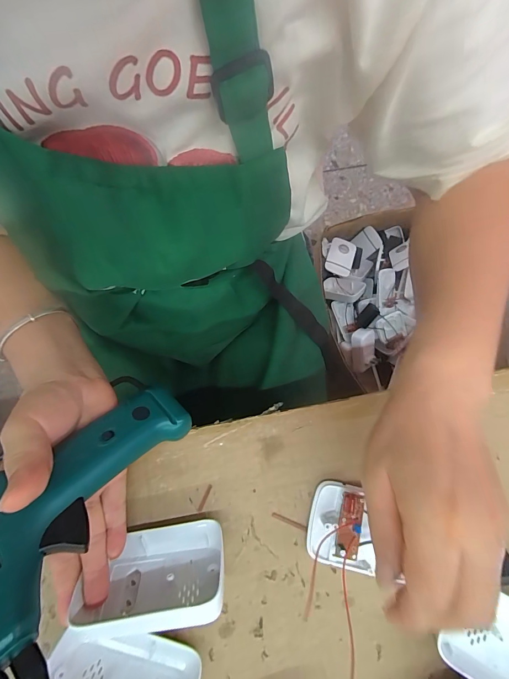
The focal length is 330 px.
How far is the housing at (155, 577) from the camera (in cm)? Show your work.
Endpoints: (73, 594), (224, 569)
True size ≈ 10.7 cm
Size in the image = sqrt((224 - 73)^2 + (594 - 569)^2) = 153 px
Depth = focal length * true size / size in the image = 330 * 10.7 / 153 = 23.1 cm
